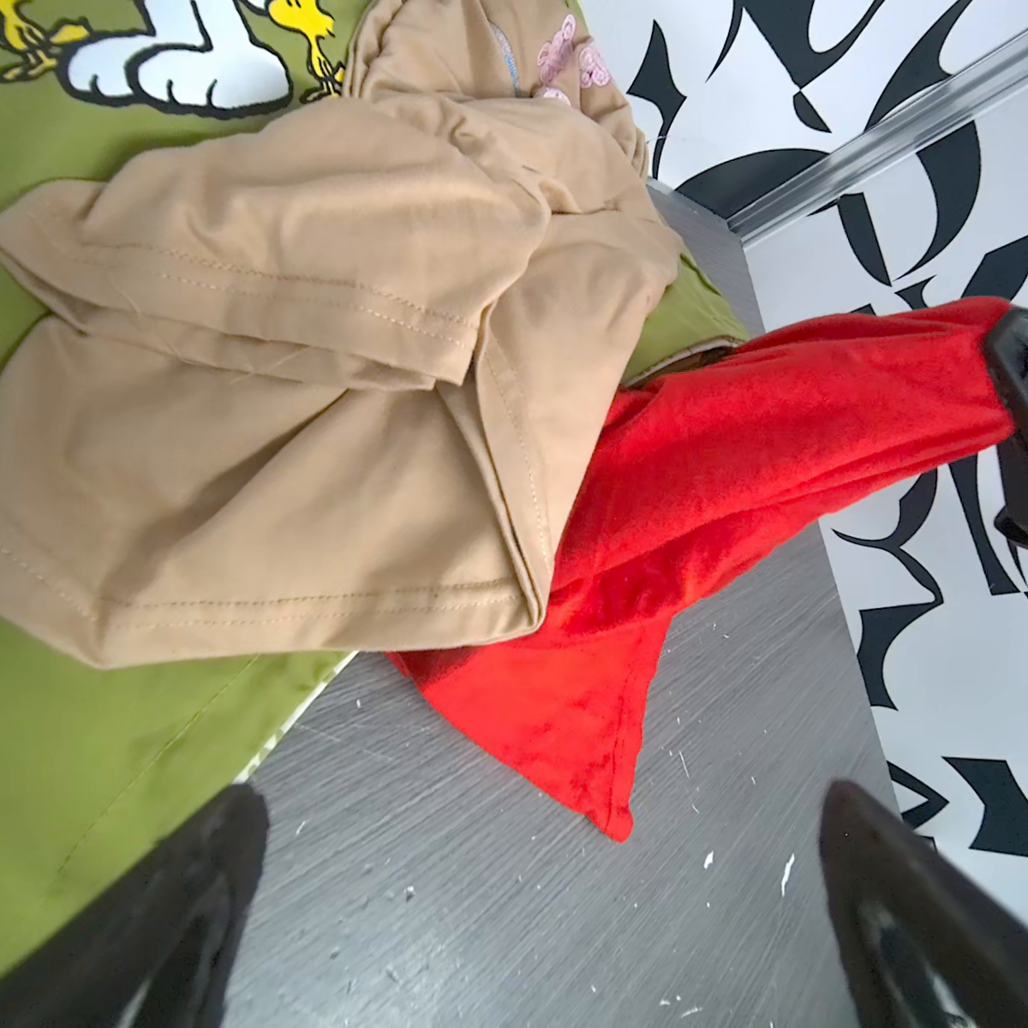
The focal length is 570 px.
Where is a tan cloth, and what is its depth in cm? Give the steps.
Position in the image: (304, 391)
Opposite edges: (21, 346), (650, 309)
Span in the image = sqrt((650 - 21)^2 + (346 - 309)^2) = 630 px
Actual span: about 20.2 cm
Distance = focal length * actual span / span in the image = 570 * 20.2 / 630 = 18.3 cm
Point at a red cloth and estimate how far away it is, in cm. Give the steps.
Position in the image: (744, 447)
Opposite edges: (491, 754), (909, 312)
Span in the image = sqrt((909 - 491)^2 + (754 - 312)^2) = 608 px
Actual span: about 24.2 cm
Distance = focal length * actual span / span in the image = 570 * 24.2 / 608 = 22.7 cm
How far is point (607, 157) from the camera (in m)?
0.286
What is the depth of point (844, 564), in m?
0.708
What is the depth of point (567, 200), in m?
0.250
